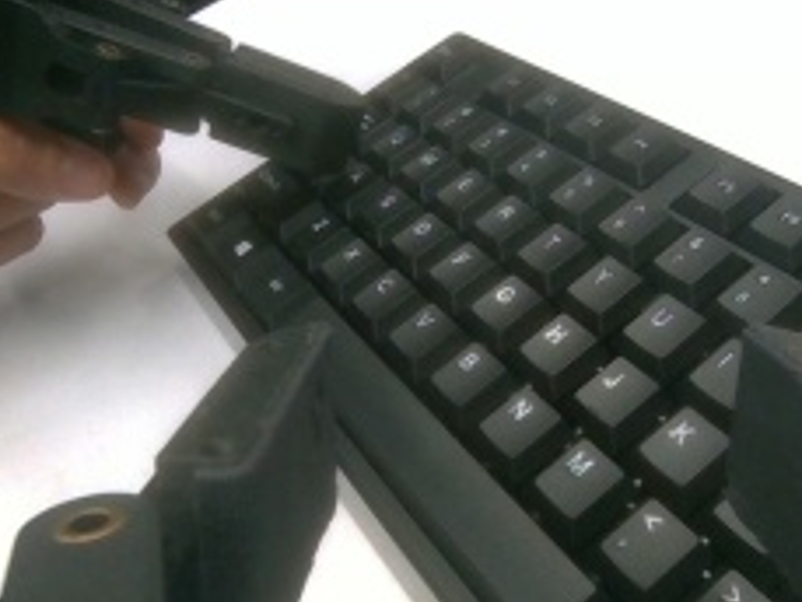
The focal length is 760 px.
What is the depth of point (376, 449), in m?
0.171
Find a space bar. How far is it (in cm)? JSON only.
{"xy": [534, 593], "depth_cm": 13.9}
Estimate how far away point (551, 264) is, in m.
0.187
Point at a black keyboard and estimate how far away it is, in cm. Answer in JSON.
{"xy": [541, 250], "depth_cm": 19.1}
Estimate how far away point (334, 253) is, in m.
0.215
